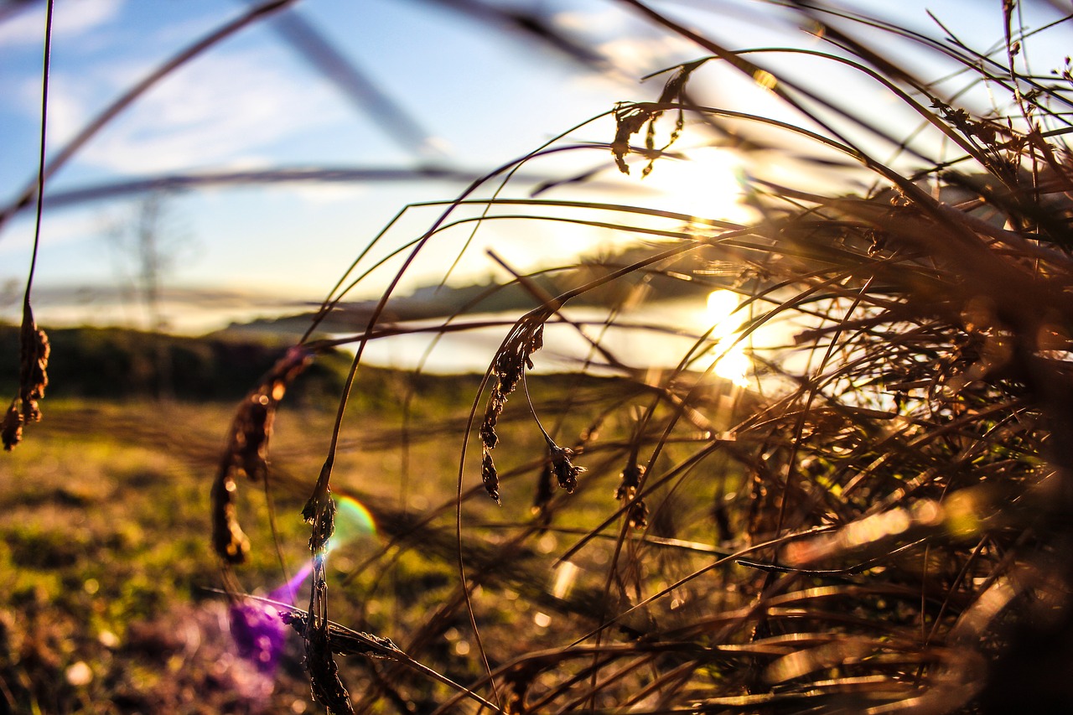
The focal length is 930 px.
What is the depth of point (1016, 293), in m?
0.153
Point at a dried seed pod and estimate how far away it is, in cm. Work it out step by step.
Location: (250, 450)
Endpoints: (215, 551), (295, 347)
Span in the image = √((295 − 215)² + (551 − 347)²) = 219 px
True span ≈ 5.0 cm
Depth = focal length × true span ÷ span in the image = 930 × 5.0 ÷ 219 = 21.2 cm
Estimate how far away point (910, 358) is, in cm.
21.7
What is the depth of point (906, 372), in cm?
21.3
